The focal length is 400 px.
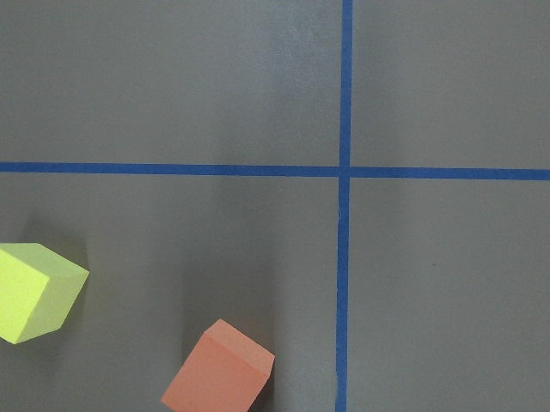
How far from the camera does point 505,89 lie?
0.367m

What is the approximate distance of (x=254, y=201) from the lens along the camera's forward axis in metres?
0.374

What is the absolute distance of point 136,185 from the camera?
38.2 cm

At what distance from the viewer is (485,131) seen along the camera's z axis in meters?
0.365

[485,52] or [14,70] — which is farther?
[14,70]

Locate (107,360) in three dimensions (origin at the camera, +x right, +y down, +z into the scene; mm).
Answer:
(-156, 146, 370)

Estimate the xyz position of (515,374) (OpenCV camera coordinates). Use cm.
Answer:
(21.1, 15.0, 34.7)

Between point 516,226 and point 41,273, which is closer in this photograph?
point 41,273

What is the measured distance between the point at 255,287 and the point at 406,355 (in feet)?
0.487

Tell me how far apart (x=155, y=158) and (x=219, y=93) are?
0.088 metres

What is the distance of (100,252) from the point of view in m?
0.379

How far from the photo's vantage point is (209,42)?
38.9 cm

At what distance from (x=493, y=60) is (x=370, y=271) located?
22.9cm

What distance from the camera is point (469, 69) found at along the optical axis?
14.58 inches

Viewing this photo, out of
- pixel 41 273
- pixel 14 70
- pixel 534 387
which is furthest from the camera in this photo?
pixel 14 70

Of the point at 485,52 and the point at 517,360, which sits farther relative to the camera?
the point at 485,52

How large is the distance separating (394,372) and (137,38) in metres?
0.401

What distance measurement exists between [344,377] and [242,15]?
35.6 centimetres

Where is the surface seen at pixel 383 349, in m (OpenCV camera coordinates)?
(0.097, 0.131, 0.355)

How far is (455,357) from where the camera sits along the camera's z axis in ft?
1.152

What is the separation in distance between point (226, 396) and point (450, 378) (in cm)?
19.9

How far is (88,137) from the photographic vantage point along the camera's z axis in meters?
0.389

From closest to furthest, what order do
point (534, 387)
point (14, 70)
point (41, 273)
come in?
point (41, 273) → point (534, 387) → point (14, 70)
